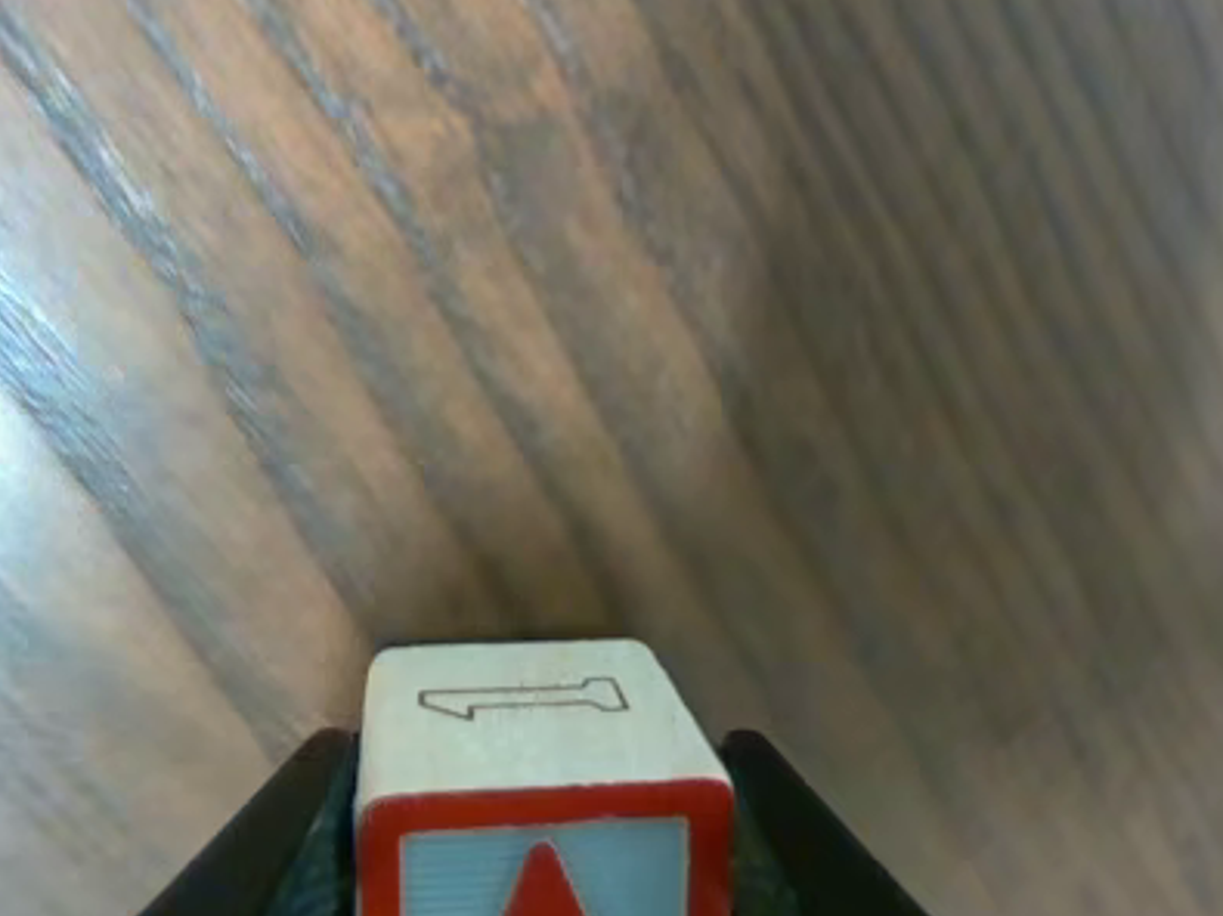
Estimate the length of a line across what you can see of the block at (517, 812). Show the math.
True span ≈ 3.0 cm
Edges: (354, 812), (732, 812)
Span in pixels = 732 − 354 = 378 px
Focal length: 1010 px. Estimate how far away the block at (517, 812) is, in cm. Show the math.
Distance = focal length × true span / span in pixels = 1010 × 3.0 / 378 = 8.0 cm
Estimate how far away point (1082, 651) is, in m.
0.13
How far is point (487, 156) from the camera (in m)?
0.10
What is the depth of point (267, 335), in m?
0.10
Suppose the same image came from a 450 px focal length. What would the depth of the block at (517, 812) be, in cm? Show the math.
Distance = focal length × true span / span in pixels = 450 × 3.0 / 378 = 3.6 cm
